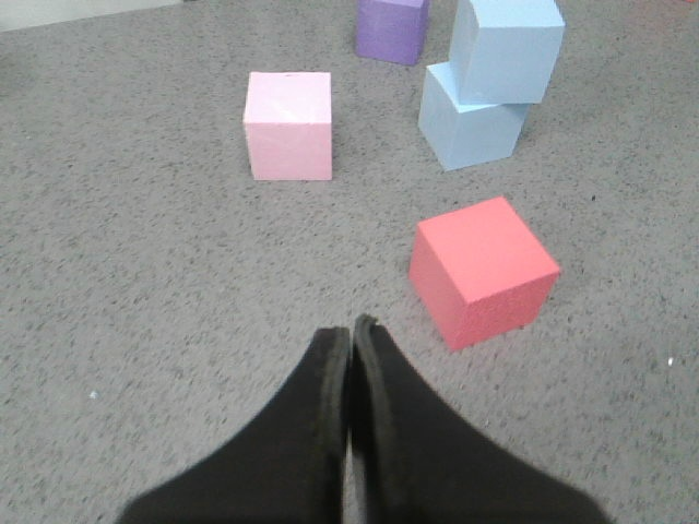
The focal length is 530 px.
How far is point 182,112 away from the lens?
0.47 metres

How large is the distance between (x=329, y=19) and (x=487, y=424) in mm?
441

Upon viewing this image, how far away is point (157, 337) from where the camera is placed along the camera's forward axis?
0.34m

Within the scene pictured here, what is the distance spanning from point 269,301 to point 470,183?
0.18m

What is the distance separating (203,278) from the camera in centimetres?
36.6

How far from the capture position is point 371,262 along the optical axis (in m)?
0.38

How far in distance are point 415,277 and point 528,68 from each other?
6.45 inches

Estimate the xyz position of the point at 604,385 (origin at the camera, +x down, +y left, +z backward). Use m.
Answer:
(0.089, -0.152, -0.324)

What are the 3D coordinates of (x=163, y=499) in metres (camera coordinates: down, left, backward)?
(0.030, 0.021, -0.061)

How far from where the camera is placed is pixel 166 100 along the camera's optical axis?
0.48m

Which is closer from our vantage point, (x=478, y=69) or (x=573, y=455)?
(x=573, y=455)

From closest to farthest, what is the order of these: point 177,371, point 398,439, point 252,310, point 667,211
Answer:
point 398,439, point 177,371, point 252,310, point 667,211

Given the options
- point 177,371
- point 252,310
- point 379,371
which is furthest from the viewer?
point 252,310

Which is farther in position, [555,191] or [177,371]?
[555,191]

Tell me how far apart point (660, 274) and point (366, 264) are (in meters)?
0.20

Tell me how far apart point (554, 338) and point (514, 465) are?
29.6cm

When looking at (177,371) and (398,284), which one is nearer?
(177,371)

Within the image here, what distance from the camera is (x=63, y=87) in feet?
1.61

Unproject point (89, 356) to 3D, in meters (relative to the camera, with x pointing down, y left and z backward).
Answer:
(0.073, 0.160, -0.330)

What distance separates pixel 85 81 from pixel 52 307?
245 mm

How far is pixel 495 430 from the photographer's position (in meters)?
0.31

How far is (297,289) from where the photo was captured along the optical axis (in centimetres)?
36.2

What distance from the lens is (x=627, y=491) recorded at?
28.7 cm
